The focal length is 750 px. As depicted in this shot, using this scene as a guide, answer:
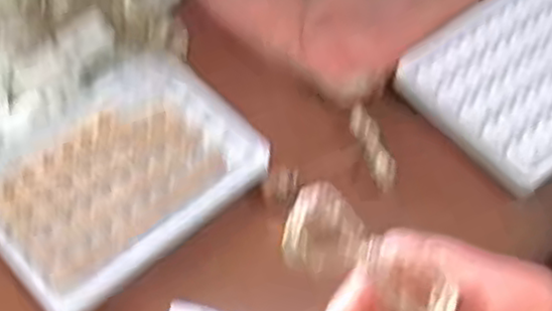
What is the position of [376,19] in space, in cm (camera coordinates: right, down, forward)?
(5.6, -7.6, 42.3)

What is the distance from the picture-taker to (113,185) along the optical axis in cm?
36.7

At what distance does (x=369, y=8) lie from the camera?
0.43 meters

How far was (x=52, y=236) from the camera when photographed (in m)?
0.35

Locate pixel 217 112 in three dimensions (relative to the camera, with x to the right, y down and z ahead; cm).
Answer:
(-3.1, -2.3, 39.6)

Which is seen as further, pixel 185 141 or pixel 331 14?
pixel 331 14

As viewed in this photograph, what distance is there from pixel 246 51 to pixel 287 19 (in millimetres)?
30

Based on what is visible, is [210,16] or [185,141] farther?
[210,16]

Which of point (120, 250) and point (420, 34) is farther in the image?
point (420, 34)

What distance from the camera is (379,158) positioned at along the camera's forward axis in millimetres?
385

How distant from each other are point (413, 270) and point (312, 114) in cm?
21.1

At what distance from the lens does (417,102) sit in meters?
0.41

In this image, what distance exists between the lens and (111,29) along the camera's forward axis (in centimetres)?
40.6

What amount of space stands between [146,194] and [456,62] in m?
0.18

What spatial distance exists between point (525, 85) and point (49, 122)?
0.25 m

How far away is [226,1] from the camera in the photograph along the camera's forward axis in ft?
1.44

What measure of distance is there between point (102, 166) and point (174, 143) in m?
0.04

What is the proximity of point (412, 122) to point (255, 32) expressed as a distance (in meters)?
0.10

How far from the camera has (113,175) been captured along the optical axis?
37.0 cm

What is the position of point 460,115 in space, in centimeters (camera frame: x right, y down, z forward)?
(9.7, -2.1, 39.7)

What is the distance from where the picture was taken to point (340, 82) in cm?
40.1
